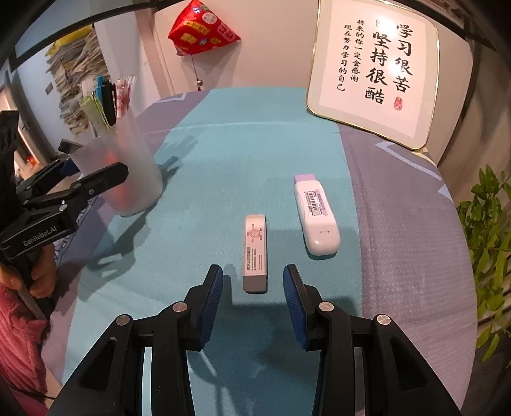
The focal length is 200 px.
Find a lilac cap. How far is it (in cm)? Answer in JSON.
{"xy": [305, 178], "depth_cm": 17.1}
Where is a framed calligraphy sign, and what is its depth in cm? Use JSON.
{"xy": [374, 70], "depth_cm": 17.7}
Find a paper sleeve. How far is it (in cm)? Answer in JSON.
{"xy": [255, 253], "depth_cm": 13.7}
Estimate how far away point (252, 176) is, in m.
0.195
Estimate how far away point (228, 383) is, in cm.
9.3
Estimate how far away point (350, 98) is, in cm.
21.7
